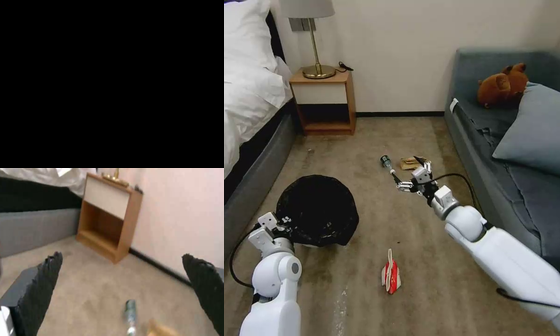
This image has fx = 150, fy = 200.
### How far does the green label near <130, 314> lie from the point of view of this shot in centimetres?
71.5 centimetres

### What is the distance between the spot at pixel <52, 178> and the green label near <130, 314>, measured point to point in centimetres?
76.0 centimetres

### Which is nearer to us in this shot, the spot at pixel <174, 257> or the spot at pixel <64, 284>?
the spot at pixel <64, 284>

